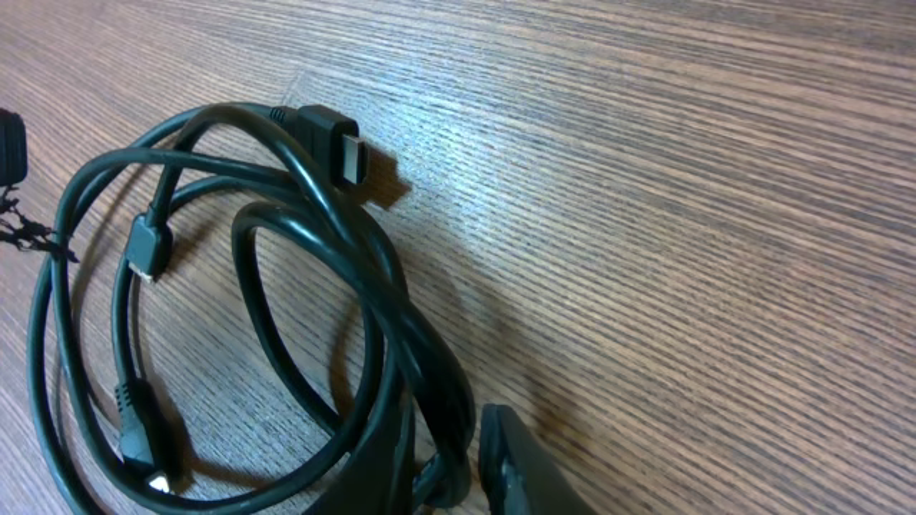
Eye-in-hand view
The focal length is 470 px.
Is the plug at (x=319, y=128) leftward or rightward of the gripper? Answer in JSON.
Answer:
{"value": "left"}
If the end effector travels 32 millimetres straight along where it's pointed, does it stop short of the plug at (x=319, y=128)? Answer in JSON.
Answer:
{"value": true}
gripper cam: up or down to line up with the plug at (x=319, y=128)? Answer in JSON.
Answer:
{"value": "up"}
